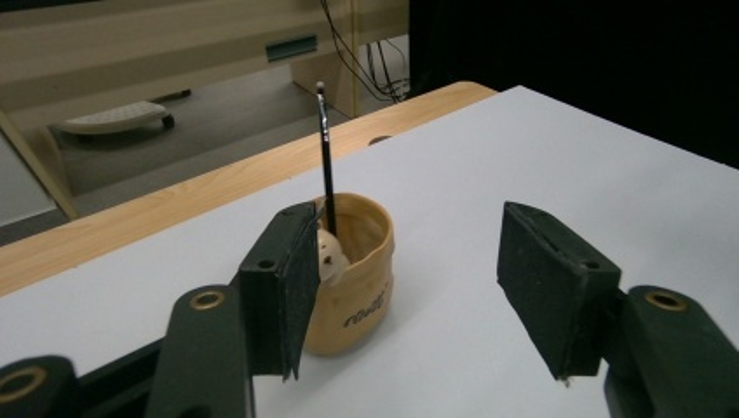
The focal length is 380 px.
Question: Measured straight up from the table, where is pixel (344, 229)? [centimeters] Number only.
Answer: 5

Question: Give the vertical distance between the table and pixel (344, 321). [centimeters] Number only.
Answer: 4

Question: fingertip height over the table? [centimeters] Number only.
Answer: 16

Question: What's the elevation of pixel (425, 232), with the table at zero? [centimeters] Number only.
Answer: 0

